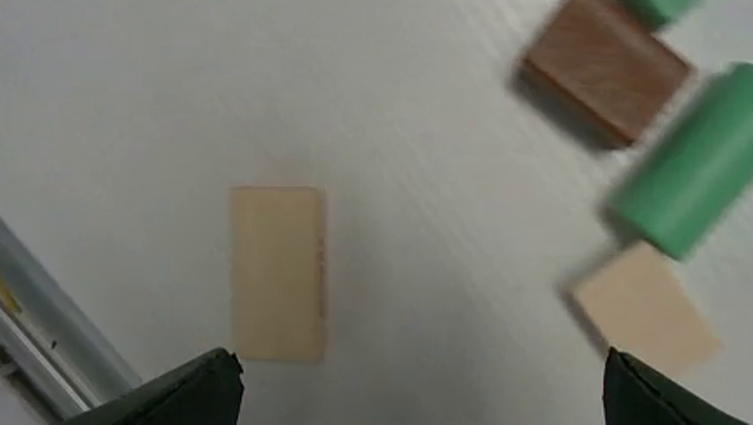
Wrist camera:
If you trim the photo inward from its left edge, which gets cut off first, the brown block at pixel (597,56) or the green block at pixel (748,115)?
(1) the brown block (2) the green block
1

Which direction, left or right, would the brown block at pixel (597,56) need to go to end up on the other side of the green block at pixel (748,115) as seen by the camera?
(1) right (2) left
1

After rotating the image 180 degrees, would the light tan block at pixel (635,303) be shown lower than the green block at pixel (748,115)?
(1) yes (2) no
2

